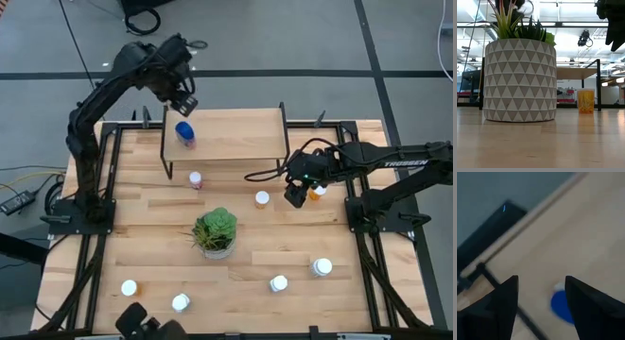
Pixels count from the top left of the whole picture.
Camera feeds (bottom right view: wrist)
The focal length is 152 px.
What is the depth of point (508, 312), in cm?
7.4
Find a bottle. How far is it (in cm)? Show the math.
Pixel: (560, 305)
Edge pixels: (555, 285), (563, 320)
Apparent span = √((563 - 555)² + (320 - 285)²) = 36 px
Physical span ≈ 5.6 cm
Depth = focal length × physical span / apparent span = 152 × 5.6 / 36 = 23.6 cm
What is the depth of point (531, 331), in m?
0.222
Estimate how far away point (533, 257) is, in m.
0.254
